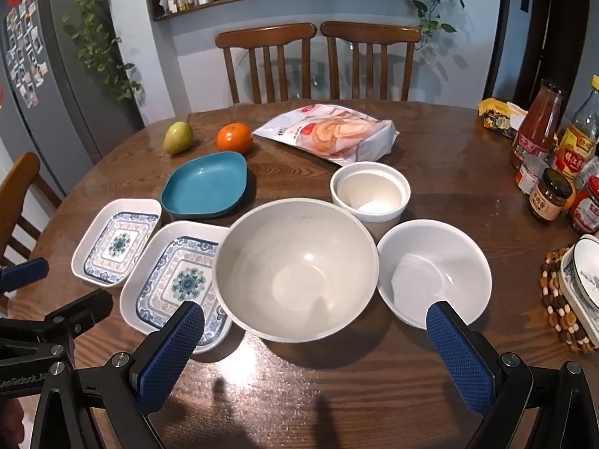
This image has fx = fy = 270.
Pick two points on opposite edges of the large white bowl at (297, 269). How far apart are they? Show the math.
Real span ~ 14.2 cm
Opposite edges: (212, 270), (379, 270)
Span in the image = 379 - 212 = 167 px
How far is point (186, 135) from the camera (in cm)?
42.4
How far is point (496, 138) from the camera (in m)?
0.460
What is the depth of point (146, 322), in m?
0.234
